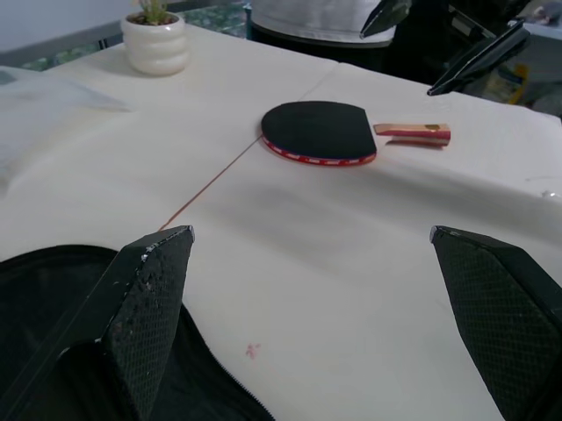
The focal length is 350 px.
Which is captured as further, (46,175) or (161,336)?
(46,175)

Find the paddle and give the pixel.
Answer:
(317,129)

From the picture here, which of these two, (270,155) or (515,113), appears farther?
(515,113)

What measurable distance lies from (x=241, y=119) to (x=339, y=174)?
0.17 m

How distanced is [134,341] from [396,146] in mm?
447

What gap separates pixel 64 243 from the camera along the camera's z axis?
0.978 feet

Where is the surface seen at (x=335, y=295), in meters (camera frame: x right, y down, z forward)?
(0.043, 0.065, 0.276)

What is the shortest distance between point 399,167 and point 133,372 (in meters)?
0.41

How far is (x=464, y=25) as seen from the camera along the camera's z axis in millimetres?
256

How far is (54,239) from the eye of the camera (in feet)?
0.98

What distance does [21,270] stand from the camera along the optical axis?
268 mm

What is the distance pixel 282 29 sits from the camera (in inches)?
33.40

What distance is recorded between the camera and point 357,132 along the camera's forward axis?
0.45 meters

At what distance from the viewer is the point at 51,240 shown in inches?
11.75

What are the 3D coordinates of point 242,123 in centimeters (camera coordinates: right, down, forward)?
(-5.3, -12.3, 47.2)

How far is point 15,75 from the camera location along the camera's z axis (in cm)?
43.5

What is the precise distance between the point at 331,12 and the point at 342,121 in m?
0.48

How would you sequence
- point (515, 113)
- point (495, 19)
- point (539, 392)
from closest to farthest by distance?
1. point (539, 392)
2. point (495, 19)
3. point (515, 113)
